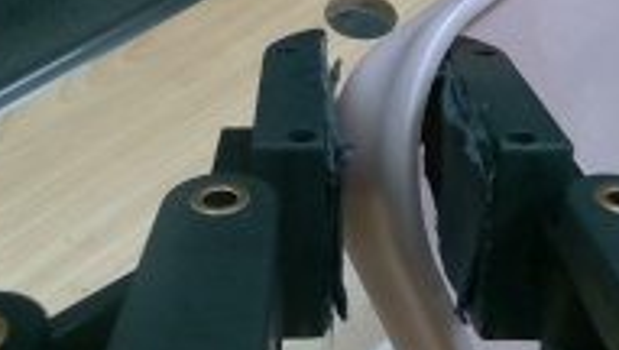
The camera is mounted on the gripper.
| d_depth(the spot at (153,115), the spot at (380,196)) | 0.308 m. |
| viewer distance to the spot at (166,85) | 0.425 m. |
| distance from camera to the spot at (397,283) | 0.107 m. |
| camera depth of the spot at (205,312) | 0.063 m. |
| the spot at (474,228) camera distance | 0.088 m. |
